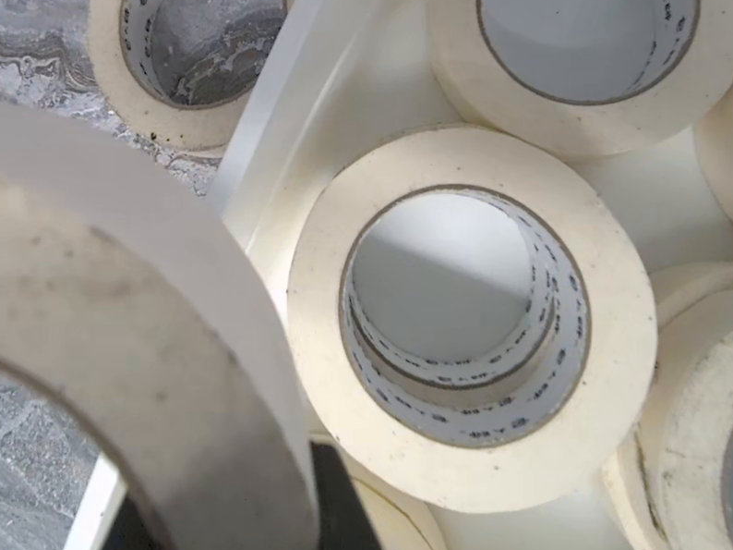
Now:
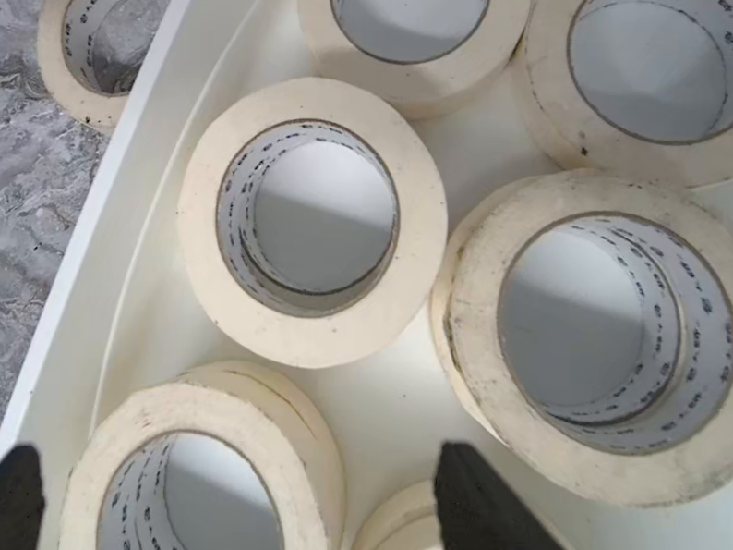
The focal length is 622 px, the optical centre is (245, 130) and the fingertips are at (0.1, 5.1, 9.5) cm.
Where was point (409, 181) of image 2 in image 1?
[606, 285]
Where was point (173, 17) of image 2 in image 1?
[292, 34]
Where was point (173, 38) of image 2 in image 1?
[292, 66]
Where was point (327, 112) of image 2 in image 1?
[494, 179]
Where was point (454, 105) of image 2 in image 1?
[623, 155]
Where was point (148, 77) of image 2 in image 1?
[258, 115]
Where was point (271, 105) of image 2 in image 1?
[417, 163]
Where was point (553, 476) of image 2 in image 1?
out of view
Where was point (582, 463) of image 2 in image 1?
out of view
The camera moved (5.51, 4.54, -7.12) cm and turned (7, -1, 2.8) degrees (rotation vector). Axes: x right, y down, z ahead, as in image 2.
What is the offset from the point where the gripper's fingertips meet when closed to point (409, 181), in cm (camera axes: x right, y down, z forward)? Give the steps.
Match in image 1: (606, 285)
Lens distortion: small
Corrected for the turn = (606, 285) rotated by (-7, 1, -2.8) degrees = (644, 351)
Shift in x = 644 - 409 = 235 px
Pixels from centre = 644 - 245 = 399 px
Depth = (focal length * move right - pixels from centre * move ahead) / shift = (622 * 5.51 - 399 * (-7.12)) / 235 = (3427.22 - (-2840.88)) / 235 = 6268.1 / 235 = 26.7 cm
Right of the camera = (x - centre x) * depth / focal length = (409 - 245) * 26.7 / 622 = 7.0 cm
Down from the camera = (y - centre y) * depth / focal length = (181 - 130) * 26.7 / 622 = 2.2 cm
From the fingertips = (right, down, depth) - fingertips = (7.0, 2.2, 26.7) - (0.1, 5.1, 9.5) = (6.9, -2.9, 17.2) cm
Between the fingers? no
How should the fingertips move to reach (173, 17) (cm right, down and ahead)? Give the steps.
Match in image 1: (292, 34)
Lens distortion: small
Corrected for the turn = (292, 34) rotated by (-7, 1, -2.8) degrees = (299, 108)
Shift in x = 299 - 173 = 126 px
Pixels from centre = 299 - 245 = 54 px
Depth = (focal length * move right - pixels from centre * move ahead) / shift = (622 * 5.51 - 54 * (-7.12)) / 126 = (3427.22 - (-384.48)) / 126 = 3811.7 / 126 = 30.3 cm
Right of the camera ~ -3.5 cm
Down from the camera ~ -5.1 cm
From the fingertips = (right, down, depth) - fingertips = (-3.5, -5.1, 30.3) - (0.1, 5.1, 9.5) = (-3.6, -10.2, 20.8) cm
Between the fingers? no
